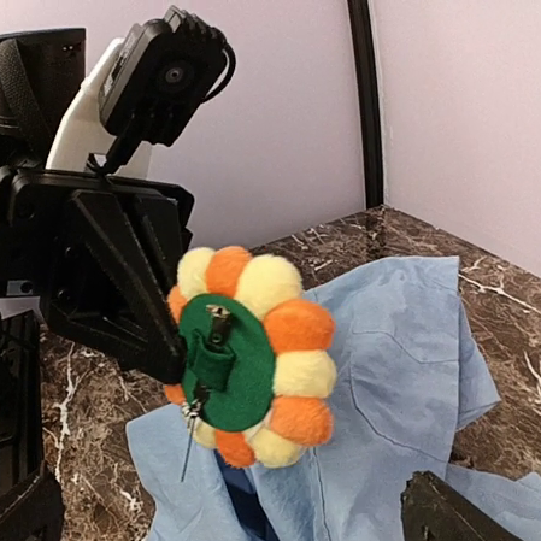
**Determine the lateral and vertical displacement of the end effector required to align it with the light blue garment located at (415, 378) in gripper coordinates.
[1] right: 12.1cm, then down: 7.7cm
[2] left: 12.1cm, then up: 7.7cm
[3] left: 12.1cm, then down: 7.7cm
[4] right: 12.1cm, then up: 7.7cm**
[1] right: 12.1cm, then down: 7.7cm

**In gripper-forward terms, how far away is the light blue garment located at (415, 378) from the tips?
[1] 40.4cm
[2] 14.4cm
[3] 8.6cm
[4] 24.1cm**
[2] 14.4cm

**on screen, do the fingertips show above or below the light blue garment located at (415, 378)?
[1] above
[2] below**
[2] below

